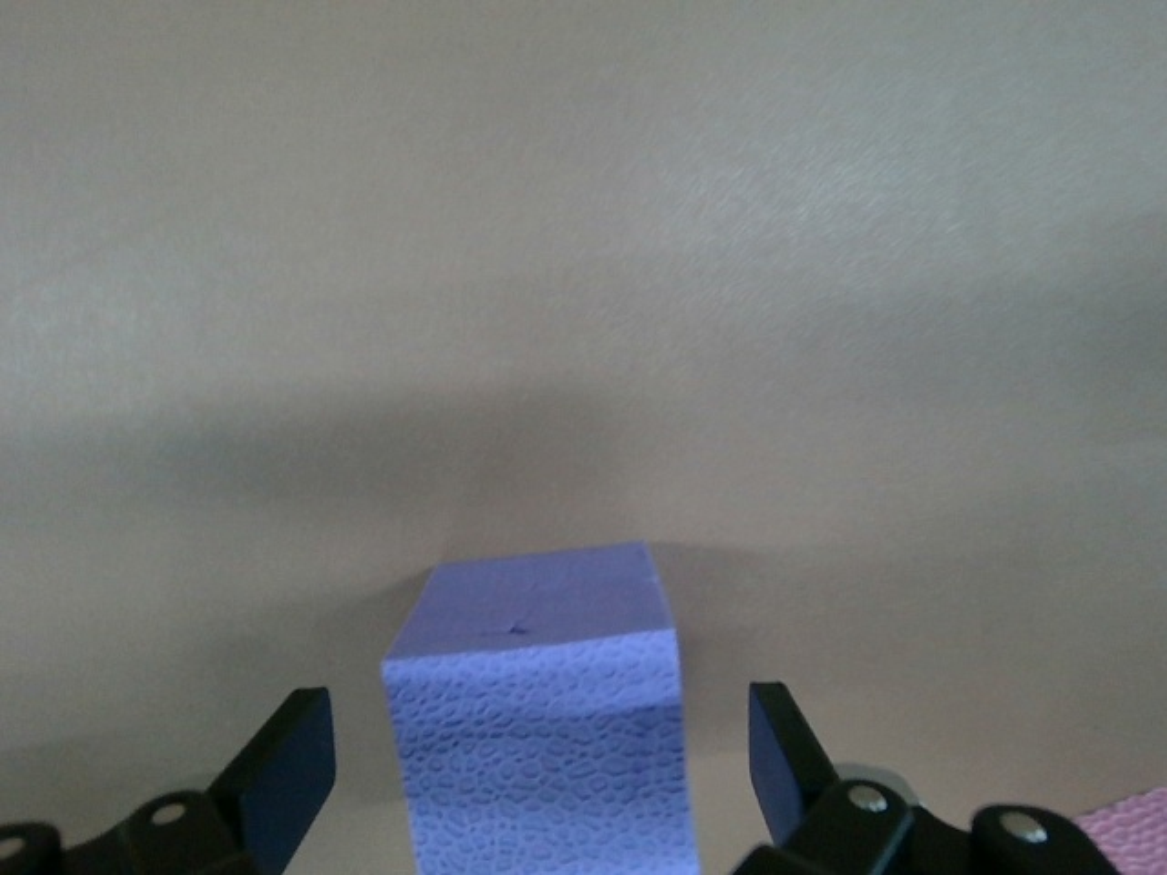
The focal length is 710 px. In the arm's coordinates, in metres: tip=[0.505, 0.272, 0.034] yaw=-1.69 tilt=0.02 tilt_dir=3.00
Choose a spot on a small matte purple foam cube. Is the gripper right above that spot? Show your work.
Small matte purple foam cube: at (533, 673)
Going straight down, the gripper lands at: (541, 697)
Gap right in the picture ≈ -0.001 m
Gap up in the picture ≈ 0.016 m
Picture right, in the arm's axes = (cos(yaw), sin(yaw)) = (cos(-1.69), sin(-1.69)) = (-0.119, -0.993)
Picture up, in the arm's axes = (-sin(yaw), cos(yaw)) = (0.993, -0.119)
Move = gap right · picture right + gap up · picture up = -0.001 · (-0.119, -0.993) + 0.016 · (0.993, -0.119) = (0.016, -0.001) m
New position = tip + move = (0.505, 0.272) + (0.016, -0.001) = (0.521, 0.271) m
Distance to move = √(0.016² + (-0.001)²) = 0.016 m
Lined up (within 0.02 m)? 0.016 < 0.02, so yes
